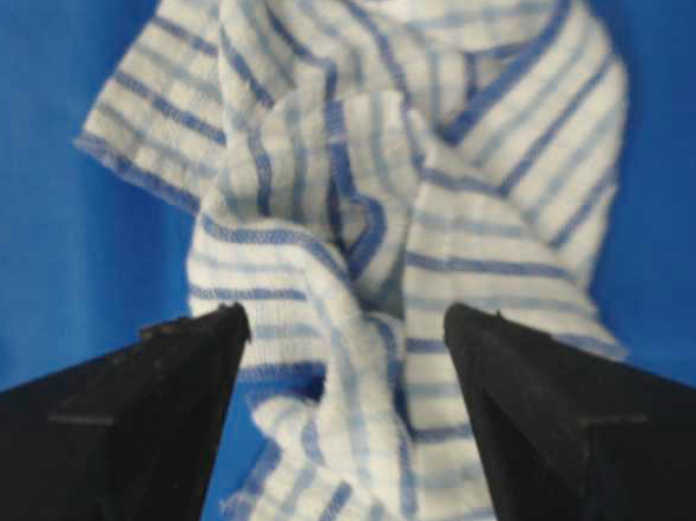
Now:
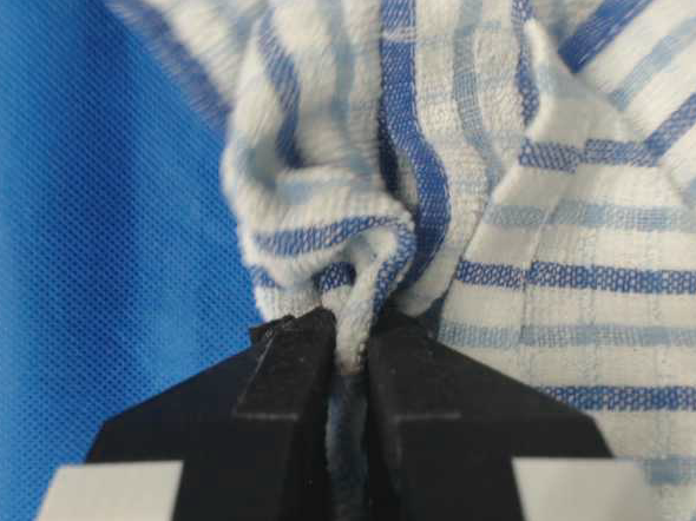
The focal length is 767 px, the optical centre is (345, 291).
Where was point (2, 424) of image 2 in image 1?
hidden
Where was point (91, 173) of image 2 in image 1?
[138, 226]
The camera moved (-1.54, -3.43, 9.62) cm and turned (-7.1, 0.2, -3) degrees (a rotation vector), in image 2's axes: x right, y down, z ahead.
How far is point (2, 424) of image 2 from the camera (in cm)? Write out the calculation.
Match in image 1: hidden, so can't triangulate
Estimated depth: about 17.6 cm
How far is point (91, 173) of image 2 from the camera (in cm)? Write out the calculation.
Match in image 1: (138, 226)
Lens distortion: small
With the camera's turn undone = (138, 226) rotated by (7.1, -0.2, 3) degrees = (137, 118)
Shift in y = 118 - 173 = -55 px
Pixels from centre = 118 - 291 = -173 px
Depth = (focal length * move down - pixels from centre * move ahead) / shift = (767 * (-3.43) - (-173) * 9.62) / (-55) = (-2630.81 - (-1664.26)) / (-55) = -966.55 / (-55) = 17.6 cm
